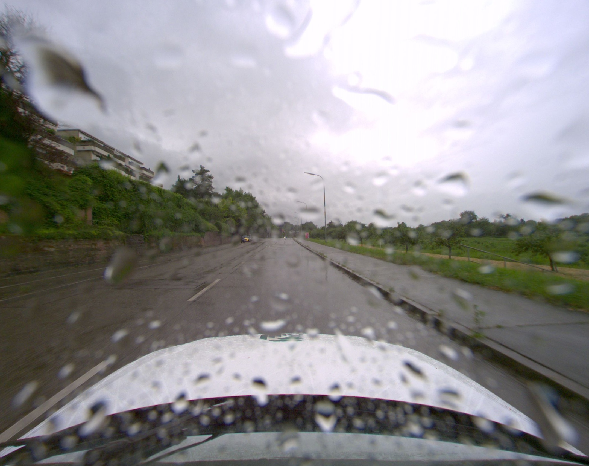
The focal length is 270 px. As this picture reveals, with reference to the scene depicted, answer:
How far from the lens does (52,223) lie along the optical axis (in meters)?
11.3

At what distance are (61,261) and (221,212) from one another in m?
53.7

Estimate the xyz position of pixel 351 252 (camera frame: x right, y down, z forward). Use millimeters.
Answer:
(3742, 1301, 18015)

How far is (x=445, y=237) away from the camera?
3193 centimetres

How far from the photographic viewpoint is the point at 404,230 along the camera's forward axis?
3944cm

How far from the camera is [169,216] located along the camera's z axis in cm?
2341

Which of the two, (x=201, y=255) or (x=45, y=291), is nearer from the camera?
(x=45, y=291)

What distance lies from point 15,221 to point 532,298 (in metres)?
16.0

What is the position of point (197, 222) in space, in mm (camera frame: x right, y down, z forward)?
(-11496, -1210, 30415)

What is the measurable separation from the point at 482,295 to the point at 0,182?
1559 centimetres

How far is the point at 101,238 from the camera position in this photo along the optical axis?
1348 cm

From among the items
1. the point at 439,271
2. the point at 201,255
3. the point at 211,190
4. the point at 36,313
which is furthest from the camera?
the point at 211,190

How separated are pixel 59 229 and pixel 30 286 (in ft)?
20.3

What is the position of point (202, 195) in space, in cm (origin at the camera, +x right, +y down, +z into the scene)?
(-2473, -978, 6900)

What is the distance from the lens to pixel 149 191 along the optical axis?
2073 cm

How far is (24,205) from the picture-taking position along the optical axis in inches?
399

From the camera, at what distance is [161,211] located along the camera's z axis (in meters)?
22.4

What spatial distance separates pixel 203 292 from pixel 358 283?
4541 millimetres

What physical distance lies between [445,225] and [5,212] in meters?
35.5

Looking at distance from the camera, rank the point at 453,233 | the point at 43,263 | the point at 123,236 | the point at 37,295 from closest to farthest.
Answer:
the point at 37,295 < the point at 43,263 < the point at 123,236 < the point at 453,233

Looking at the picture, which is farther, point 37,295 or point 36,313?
point 37,295

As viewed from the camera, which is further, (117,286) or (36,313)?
(117,286)

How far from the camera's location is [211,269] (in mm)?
11608
